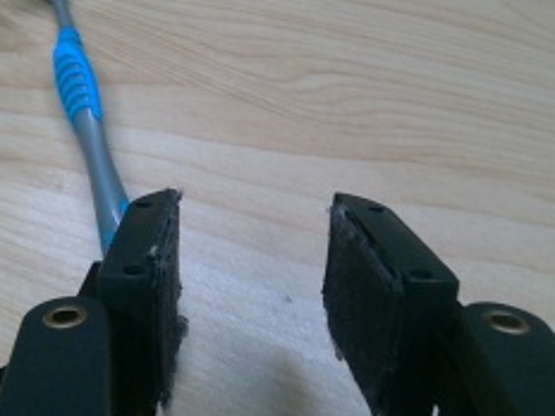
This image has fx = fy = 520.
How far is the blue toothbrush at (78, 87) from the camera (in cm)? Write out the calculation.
True size: about 1.2 cm
Edges: (60, 92), (97, 82)
Size in the image = sqrt((97 - 60)^2 + (92 - 82)^2) = 38 px
Distance from the camera = focal length * true size / size in the image = 520 * 1.2 / 38 = 16.4 cm
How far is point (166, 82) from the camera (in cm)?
18.1
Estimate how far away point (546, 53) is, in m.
0.19
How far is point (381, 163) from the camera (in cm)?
16.2
